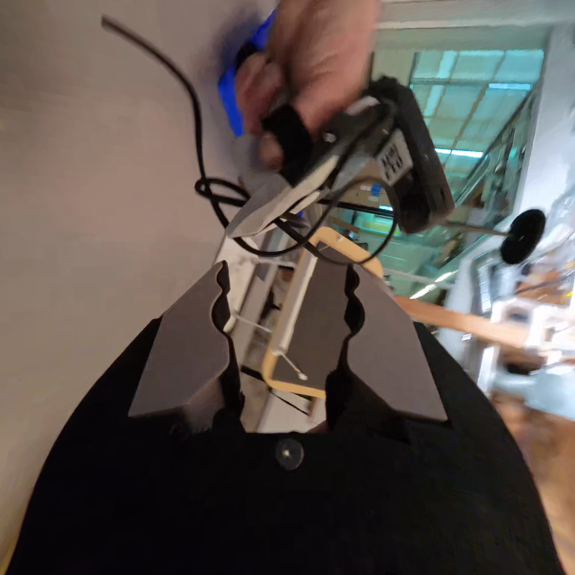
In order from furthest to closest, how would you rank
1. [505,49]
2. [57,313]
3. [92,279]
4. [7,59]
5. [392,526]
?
1. [505,49]
2. [92,279]
3. [57,313]
4. [7,59]
5. [392,526]

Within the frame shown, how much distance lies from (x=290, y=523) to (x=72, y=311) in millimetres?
313

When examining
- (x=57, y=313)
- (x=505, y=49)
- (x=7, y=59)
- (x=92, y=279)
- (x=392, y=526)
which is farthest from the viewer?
(x=505, y=49)

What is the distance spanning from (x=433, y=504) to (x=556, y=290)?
4.376m

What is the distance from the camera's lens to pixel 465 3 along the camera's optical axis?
3.486 m

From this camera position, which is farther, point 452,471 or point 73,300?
point 73,300

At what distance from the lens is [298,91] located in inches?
6.55

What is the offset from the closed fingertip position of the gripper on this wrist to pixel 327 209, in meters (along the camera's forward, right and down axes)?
(0.102, 0.042, -0.067)

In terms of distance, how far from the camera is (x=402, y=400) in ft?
0.209

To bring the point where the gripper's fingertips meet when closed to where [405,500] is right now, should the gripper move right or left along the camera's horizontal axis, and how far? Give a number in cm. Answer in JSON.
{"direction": "right", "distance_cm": 2.1}

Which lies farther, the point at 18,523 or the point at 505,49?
the point at 505,49

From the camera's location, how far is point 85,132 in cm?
22.2

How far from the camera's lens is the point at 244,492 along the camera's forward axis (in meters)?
0.044

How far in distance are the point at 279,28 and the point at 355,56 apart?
6.0cm

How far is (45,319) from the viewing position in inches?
9.20

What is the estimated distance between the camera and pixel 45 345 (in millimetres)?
240

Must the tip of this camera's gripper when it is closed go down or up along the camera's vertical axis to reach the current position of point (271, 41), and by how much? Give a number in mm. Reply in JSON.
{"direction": "up", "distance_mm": 166}

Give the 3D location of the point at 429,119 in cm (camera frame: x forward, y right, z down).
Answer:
(494.4, 290.0, -343.4)

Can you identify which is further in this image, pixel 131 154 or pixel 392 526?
pixel 131 154

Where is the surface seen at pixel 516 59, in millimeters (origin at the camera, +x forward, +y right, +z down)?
(3719, 3534, -3516)

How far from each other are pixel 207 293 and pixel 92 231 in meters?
0.233

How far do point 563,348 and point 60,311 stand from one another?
2.935m

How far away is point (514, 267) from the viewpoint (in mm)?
3142

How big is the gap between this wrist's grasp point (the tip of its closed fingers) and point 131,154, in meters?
0.246

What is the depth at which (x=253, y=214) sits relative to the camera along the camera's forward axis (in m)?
0.164

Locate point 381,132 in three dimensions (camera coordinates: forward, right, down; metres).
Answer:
(0.183, 0.072, -0.118)

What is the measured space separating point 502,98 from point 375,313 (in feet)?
21.127
